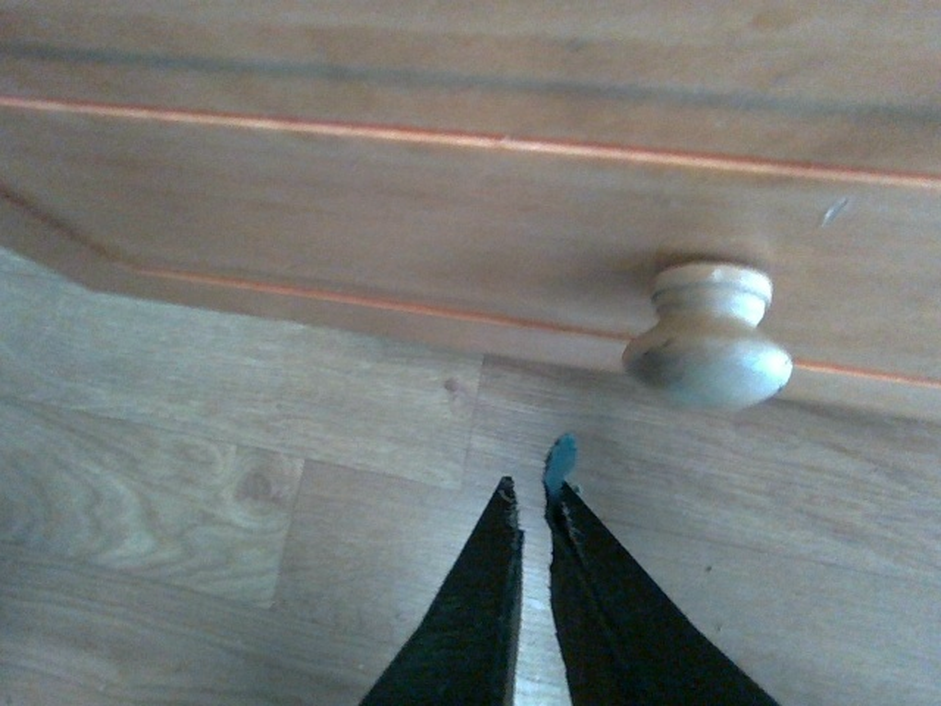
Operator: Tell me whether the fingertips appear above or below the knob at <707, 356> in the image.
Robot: below
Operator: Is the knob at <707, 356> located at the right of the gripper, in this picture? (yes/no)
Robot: yes
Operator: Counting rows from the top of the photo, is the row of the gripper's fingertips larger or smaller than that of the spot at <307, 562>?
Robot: smaller
